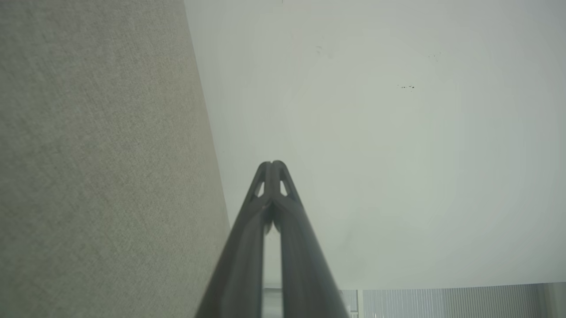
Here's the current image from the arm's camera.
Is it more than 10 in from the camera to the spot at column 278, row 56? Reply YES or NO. YES.
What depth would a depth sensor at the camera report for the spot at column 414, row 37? Roughly 20.9 in.
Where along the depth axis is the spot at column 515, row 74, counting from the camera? Roughly 22.3 in.
